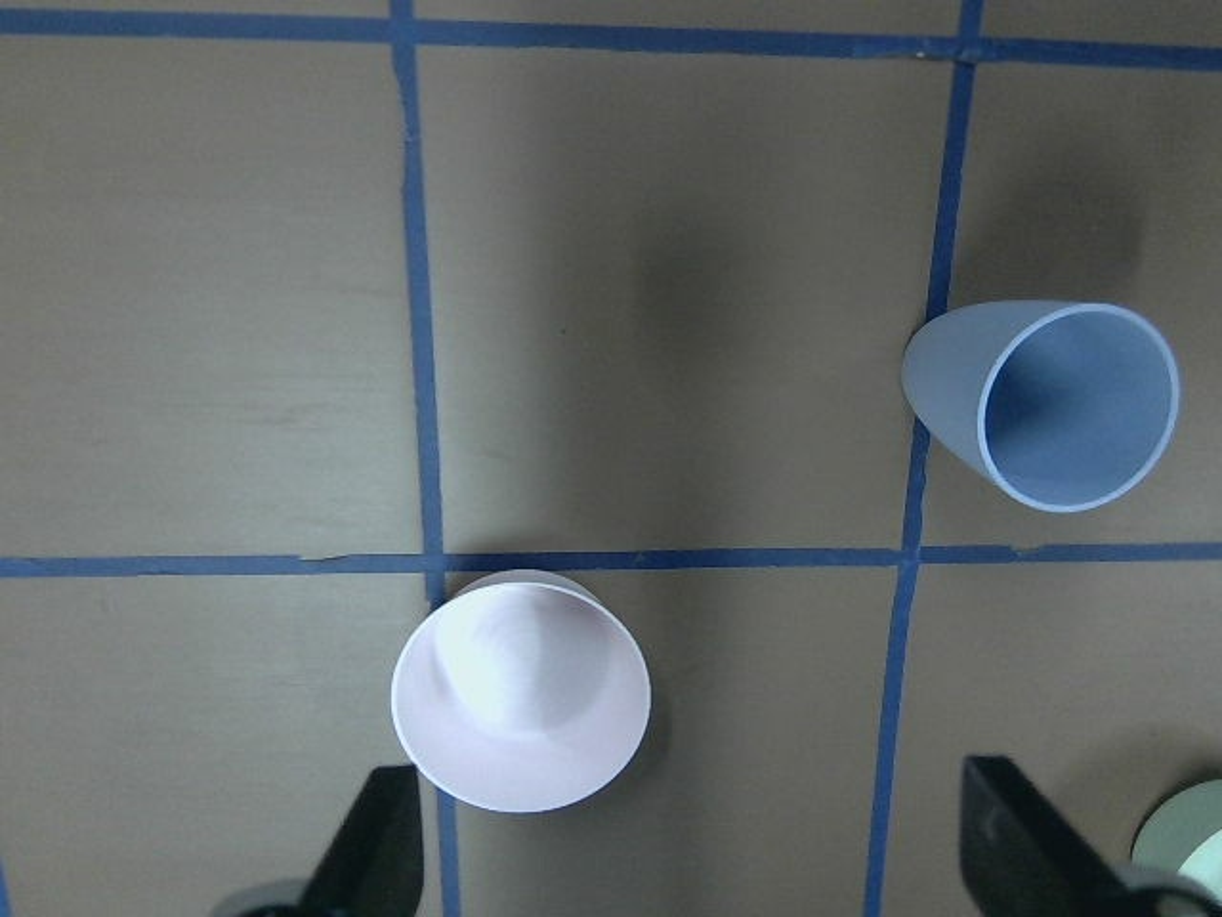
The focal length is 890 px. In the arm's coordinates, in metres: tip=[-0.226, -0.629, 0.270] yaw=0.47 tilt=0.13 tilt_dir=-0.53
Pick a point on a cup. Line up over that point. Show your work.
Cup: pixel (1054, 396)
Spot straight below the gripper: (606, 457)
Gap right in the image ≈ 0.197 m
Gap up in the image ≈ 0.031 m
Image right, in the arm's axes = (cos(yaw), sin(yaw)) = (cos(0.47), sin(0.47)) = (0.892, 0.453)
Image up, in the arm's axes = (-sin(yaw), cos(yaw)) = (-0.453, 0.892)
Move = gap right · image right + gap up · image up = 0.197 · (0.892, 0.453) + 0.031 · (-0.453, 0.892) = (0.162, 0.117) m
New position = tip + move = (-0.226, -0.629) + (0.162, 0.117) = (-0.064, -0.512) m
Length of the move = √(0.162² + 0.117²) = 0.200 m
Lined up before the move (within 0.02 m)? 0.200 ≥ 0.02, so no
